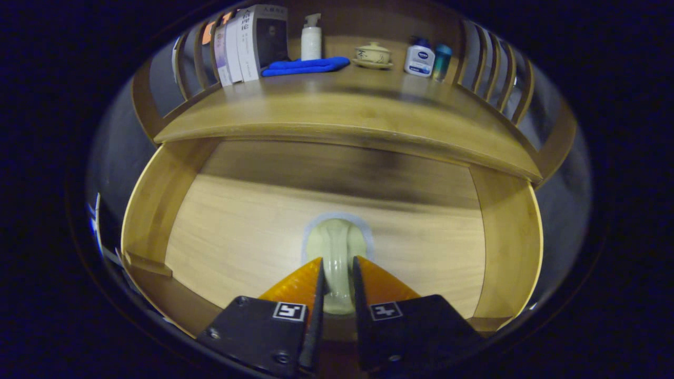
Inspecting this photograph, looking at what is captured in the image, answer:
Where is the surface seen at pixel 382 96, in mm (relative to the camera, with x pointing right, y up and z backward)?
(41, 110, -141)

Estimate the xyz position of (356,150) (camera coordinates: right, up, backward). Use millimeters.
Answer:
(22, 68, -237)

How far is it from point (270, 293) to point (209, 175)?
0.25 m

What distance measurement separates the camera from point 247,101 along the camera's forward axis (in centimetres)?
14.1

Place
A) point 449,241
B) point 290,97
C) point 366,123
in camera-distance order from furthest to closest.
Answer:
point 449,241, point 290,97, point 366,123

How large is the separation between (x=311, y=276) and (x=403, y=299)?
0.07m

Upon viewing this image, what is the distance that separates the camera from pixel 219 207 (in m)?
0.19

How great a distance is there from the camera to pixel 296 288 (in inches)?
3.40

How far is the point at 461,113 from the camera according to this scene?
0.14m

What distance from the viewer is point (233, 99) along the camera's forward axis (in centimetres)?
15.4

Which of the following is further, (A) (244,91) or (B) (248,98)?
(A) (244,91)

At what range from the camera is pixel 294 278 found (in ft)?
0.33

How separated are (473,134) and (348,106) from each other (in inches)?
4.62

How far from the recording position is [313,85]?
0.16m

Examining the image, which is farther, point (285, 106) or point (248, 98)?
point (248, 98)

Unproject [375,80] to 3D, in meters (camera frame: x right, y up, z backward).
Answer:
(0.046, 0.178, -0.182)

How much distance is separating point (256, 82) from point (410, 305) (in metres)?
0.36

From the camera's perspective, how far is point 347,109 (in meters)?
0.12

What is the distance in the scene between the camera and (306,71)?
0.21m

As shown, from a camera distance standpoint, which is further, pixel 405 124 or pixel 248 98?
pixel 248 98

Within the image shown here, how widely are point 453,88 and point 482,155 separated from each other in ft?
0.88

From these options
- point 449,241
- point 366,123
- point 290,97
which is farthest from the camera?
point 449,241
